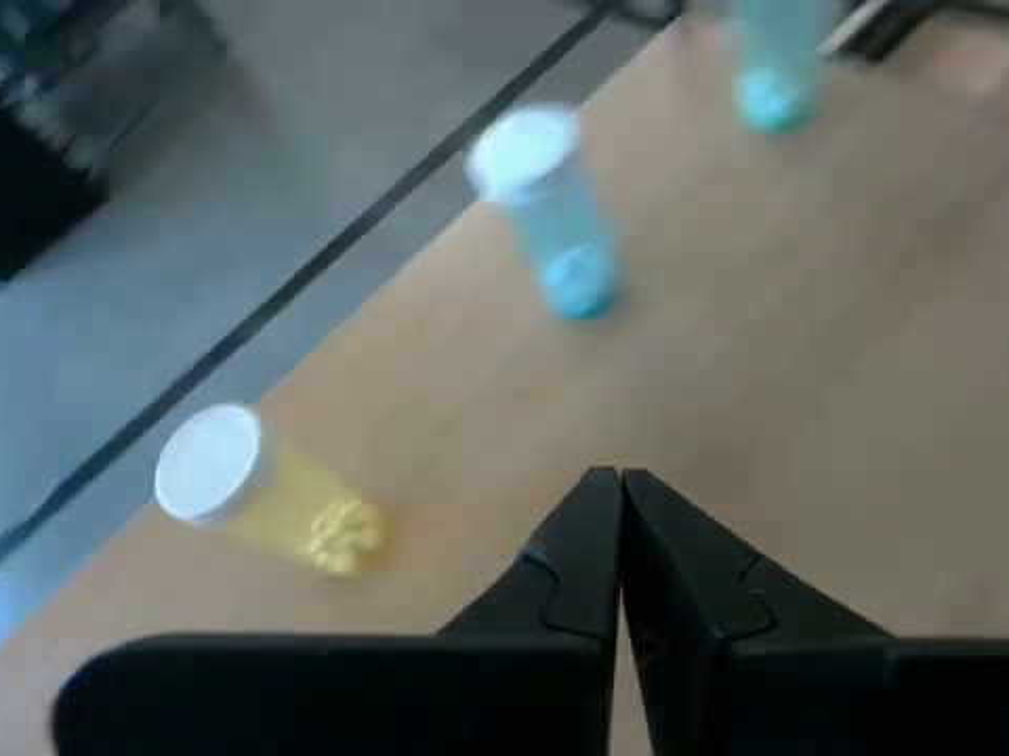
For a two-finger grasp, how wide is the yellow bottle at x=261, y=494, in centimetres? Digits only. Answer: 2.6
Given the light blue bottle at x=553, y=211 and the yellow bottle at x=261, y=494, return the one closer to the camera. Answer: yellow bottle
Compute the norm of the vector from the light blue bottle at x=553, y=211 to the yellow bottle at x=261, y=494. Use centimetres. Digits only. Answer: 9.8
